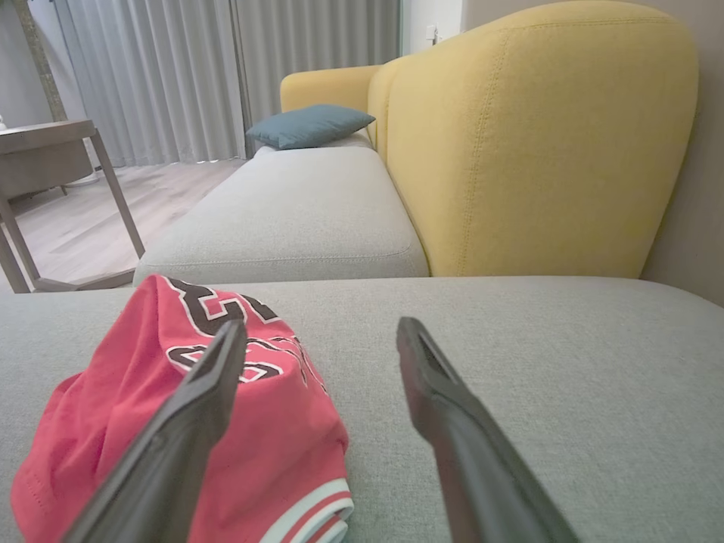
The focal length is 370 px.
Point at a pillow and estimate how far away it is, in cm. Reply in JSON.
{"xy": [303, 128], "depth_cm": 162.1}
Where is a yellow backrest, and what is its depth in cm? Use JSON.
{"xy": [536, 114], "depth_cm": 46.4}
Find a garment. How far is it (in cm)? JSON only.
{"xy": [273, 498], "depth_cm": 18.6}
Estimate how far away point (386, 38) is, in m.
3.15
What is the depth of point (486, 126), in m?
0.49
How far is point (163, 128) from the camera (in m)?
3.64
